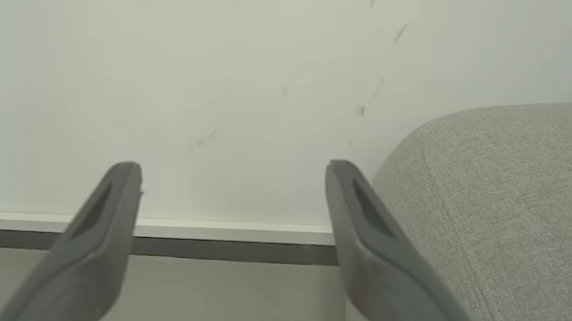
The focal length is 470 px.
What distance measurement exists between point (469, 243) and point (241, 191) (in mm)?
369

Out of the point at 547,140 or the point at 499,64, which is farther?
the point at 499,64

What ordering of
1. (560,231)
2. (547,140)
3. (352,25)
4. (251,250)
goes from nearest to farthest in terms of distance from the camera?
(560,231), (547,140), (352,25), (251,250)

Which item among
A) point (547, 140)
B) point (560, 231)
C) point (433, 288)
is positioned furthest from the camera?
point (547, 140)

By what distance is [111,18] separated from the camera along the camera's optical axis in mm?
489

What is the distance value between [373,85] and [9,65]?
42.2cm

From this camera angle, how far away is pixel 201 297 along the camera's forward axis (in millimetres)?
617

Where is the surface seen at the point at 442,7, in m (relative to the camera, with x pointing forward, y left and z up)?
(0.478, -0.155, 0.153)

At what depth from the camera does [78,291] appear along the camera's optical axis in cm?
8.2

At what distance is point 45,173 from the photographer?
602mm

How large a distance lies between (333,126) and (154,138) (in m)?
0.219

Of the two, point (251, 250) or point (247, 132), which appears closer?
point (247, 132)

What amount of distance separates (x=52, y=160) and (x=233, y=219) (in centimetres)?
25.3

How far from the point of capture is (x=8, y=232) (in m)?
0.656

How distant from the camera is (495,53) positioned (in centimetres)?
50.2

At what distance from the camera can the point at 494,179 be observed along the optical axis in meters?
0.304

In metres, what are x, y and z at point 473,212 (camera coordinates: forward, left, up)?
(0.291, -0.113, -0.032)

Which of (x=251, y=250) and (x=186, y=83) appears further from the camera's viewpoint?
(x=251, y=250)

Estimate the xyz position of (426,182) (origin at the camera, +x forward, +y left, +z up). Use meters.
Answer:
(0.335, -0.097, -0.016)

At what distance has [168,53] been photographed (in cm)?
50.9

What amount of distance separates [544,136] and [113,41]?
1.388 feet

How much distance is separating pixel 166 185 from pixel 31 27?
0.812 ft

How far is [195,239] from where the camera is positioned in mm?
636
